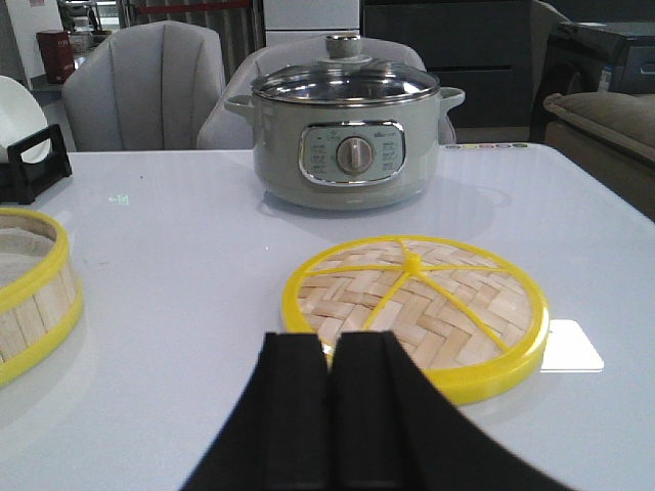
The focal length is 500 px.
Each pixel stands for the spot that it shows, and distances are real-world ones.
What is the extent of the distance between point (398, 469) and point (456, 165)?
75.0cm

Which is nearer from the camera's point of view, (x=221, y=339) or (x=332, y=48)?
(x=221, y=339)

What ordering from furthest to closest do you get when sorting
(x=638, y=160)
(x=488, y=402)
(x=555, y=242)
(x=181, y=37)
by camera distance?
(x=181, y=37)
(x=638, y=160)
(x=555, y=242)
(x=488, y=402)

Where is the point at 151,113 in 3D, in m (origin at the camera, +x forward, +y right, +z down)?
(1.526, -0.518, -0.363)

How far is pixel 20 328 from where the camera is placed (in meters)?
0.374

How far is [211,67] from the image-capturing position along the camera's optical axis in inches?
54.84

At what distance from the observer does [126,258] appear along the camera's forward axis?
539 mm

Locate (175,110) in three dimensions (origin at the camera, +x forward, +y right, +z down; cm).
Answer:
(149.3, -43.8, -36.2)

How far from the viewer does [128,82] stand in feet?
4.915

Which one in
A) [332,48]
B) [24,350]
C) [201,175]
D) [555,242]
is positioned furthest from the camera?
[201,175]

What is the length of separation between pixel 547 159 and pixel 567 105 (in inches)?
34.86

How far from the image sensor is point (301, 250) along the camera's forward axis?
0.545 m

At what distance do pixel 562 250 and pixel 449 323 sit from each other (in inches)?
9.18

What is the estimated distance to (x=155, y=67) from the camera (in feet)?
4.915

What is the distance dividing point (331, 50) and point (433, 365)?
43.0 centimetres

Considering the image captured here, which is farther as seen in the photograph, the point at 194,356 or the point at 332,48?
the point at 332,48

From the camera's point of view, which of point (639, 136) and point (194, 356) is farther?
point (639, 136)

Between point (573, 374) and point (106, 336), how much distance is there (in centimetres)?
36.4

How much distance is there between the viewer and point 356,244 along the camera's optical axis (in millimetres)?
508

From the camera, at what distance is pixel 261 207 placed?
0.653 meters

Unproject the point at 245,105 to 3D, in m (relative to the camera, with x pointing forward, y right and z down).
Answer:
(0.627, -0.098, -0.159)

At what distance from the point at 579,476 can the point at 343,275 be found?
218 mm

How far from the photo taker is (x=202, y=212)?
0.643 metres
